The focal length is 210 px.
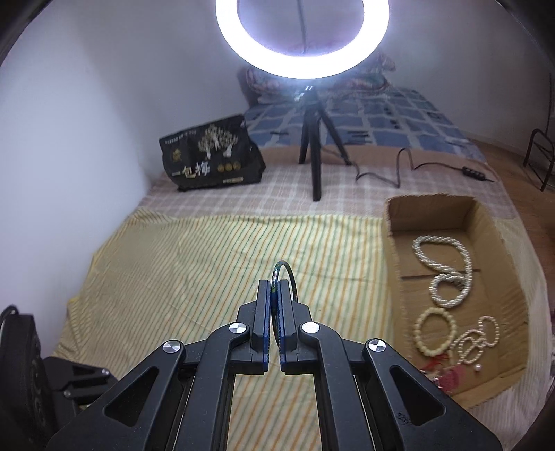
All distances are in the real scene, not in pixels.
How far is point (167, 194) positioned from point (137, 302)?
0.321 metres

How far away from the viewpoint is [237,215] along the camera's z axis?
0.382 meters

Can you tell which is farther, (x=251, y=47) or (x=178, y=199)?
(x=178, y=199)

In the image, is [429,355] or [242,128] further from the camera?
[242,128]

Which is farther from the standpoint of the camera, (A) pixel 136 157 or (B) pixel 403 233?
(A) pixel 136 157

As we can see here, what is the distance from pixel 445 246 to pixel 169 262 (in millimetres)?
452

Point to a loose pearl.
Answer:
(478, 367)

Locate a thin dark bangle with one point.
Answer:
(291, 277)

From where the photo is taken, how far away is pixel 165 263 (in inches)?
13.72

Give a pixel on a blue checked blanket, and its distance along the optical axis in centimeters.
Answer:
[381, 121], 61.5 centimeters

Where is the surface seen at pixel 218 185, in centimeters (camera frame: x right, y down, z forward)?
(-12.8, -10.5, 47.9)

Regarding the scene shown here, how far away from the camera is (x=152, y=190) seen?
1.814ft

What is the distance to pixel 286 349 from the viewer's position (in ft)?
0.234

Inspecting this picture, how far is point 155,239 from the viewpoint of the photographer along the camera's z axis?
0.395 metres

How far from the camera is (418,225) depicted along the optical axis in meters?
0.262

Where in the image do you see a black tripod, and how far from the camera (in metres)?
(314,152), 0.356 metres

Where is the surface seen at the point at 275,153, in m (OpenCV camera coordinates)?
(0.006, -0.202, 0.532)

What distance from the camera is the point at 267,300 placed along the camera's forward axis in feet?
0.333

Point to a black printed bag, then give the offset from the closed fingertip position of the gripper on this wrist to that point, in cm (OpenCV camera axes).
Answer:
[207,160], offset (-14.5, -19.3, 31.2)

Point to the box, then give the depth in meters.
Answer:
(392, 250), 0.200 meters

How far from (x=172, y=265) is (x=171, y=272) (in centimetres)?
1.9

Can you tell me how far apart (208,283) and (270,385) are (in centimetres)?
17.2

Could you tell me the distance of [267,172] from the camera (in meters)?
0.473
